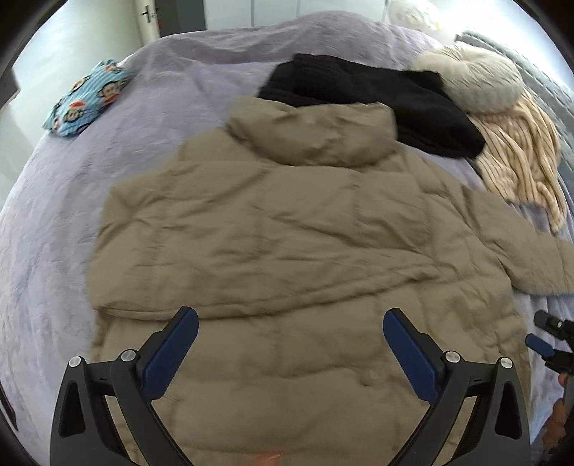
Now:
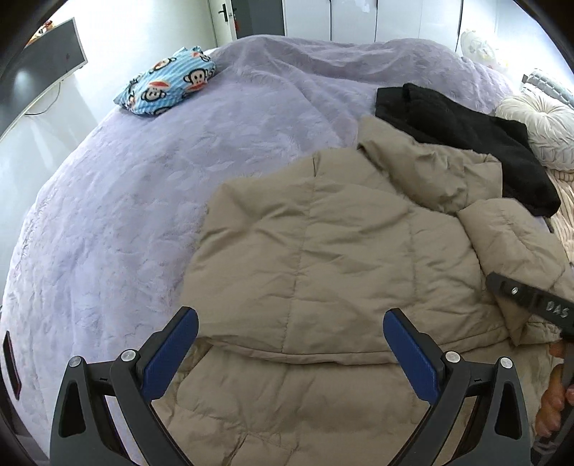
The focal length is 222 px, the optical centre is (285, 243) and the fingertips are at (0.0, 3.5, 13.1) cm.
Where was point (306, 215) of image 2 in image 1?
[167, 198]
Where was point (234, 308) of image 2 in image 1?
[115, 281]
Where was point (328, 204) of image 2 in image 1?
[185, 184]
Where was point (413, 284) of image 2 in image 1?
[256, 238]
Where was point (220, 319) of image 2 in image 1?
[106, 291]
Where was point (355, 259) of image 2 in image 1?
[201, 226]
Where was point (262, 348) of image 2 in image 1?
[137, 309]
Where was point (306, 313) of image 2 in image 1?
[162, 275]
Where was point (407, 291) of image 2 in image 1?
[249, 244]
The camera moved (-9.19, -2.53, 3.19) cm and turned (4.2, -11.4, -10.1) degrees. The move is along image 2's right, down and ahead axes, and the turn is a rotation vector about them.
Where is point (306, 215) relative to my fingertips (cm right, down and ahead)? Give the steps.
Match in image 1: (167, 198)
Lens distortion: too large to triangulate
Depth: about 19.7 cm
Right of the camera = (x - centre x) * depth / focal length = (306 - 285) * 19.7 / 222 = 1.9 cm
Down from the camera = (y - centre y) * depth / focal length = (215 - 243) * 19.7 / 222 = -2.5 cm
From the fingertips = (right, down, depth) - fingertips = (1.9, -2.5, 19.7) - (0.0, 3.5, 13.1) = (1.9, -6.0, 6.6) cm
Between the fingers? no
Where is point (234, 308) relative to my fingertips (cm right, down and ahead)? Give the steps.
Match in image 1: (115, 281)
Lens distortion: too large to triangulate
Depth: about 15.6 cm
Right of the camera: about -3.8 cm
Down from the camera: about 4.8 cm
From the fingertips = (right, down, depth) - fingertips = (-3.8, 4.8, 15.6) - (0.0, 3.5, 13.1) = (-3.8, 1.3, 2.5) cm
Between the fingers? no
